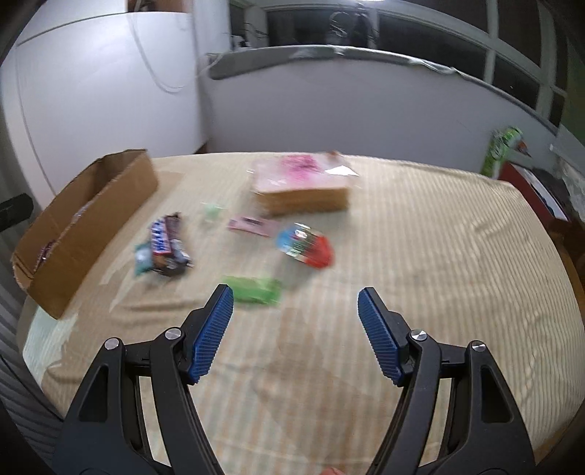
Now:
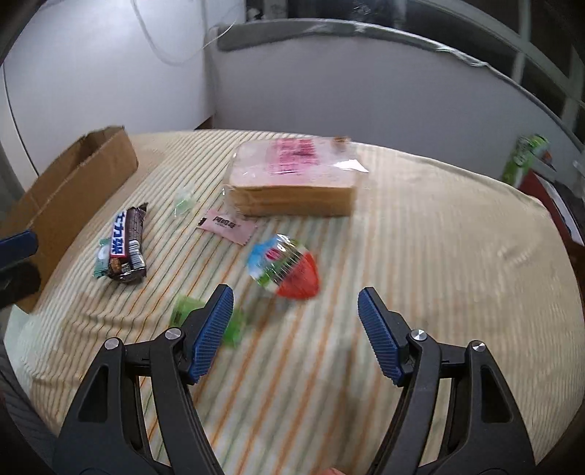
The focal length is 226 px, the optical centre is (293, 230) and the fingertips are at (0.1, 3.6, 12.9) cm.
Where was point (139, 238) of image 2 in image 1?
[179, 238]
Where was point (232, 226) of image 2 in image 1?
[258, 224]
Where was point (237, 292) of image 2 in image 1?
[271, 268]
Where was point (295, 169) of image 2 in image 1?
[303, 177]
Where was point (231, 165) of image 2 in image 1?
[252, 178]
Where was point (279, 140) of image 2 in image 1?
[284, 157]
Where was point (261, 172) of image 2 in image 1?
[278, 181]
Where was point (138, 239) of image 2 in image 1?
[178, 239]
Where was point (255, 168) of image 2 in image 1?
[272, 178]
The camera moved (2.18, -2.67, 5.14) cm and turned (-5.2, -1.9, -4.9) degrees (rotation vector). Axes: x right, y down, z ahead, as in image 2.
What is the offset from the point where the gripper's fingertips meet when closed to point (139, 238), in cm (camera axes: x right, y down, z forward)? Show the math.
Same point in image 1: (179, 238)
Lens distortion: too large to triangulate
Depth ≈ 15.8 cm
Right of the camera ≈ -12.9 cm
Down from the camera ≈ 0.7 cm
From the fingertips = (right, down, depth) - fingertips = (-12.9, 0.7, 15.8) - (0.1, 3.6, 12.9) = (-13.0, -2.9, 2.9) cm
Would the fingertips close on that exact spot? no
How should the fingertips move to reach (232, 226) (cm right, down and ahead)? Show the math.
Same point in image 1: (258, 224)
Lens distortion: small
With the camera's turn undone = (258, 224) rotated by (5.2, 1.9, 4.9) degrees = (267, 201)
Disparity in x = 267 - 232 = 35 px
Pixels from centre = 267 - 293 = -26 px
Depth = (focal length × move right - pixels from centre × move ahead) / disparity = (226 × 2.18 - (-26) × 5.14) / 35 = (492.68 - (-133.64)) / 35 = 626.32 / 35 = 17.9 cm
Right of the camera = (x - centre x) × depth / focal length = (232 - 293) × 17.9 / 226 = -4.8 cm
Down from the camera = (y - centre y) × depth / focal length = (226 - 230) × 17.9 / 226 = -0.3 cm
From the fingertips = (right, down, depth) - fingertips = (-4.8, -0.3, 17.9) - (0.1, 3.6, 12.9) = (-4.9, -3.9, 5.0) cm
Would the fingertips close on that exact spot? no
